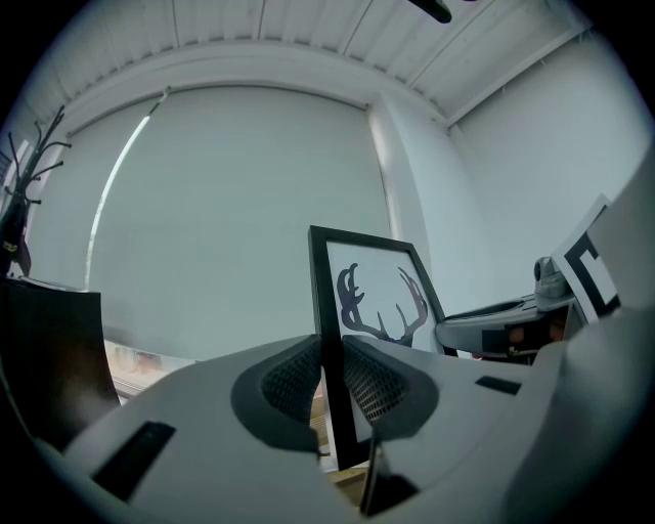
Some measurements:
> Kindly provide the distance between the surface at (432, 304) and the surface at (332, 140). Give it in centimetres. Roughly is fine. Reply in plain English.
Estimated: 104 cm.
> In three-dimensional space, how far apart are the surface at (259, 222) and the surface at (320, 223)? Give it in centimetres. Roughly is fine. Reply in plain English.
Approximately 27 cm.
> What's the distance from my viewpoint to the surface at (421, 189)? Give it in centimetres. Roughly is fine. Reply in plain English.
70 cm, roughly.
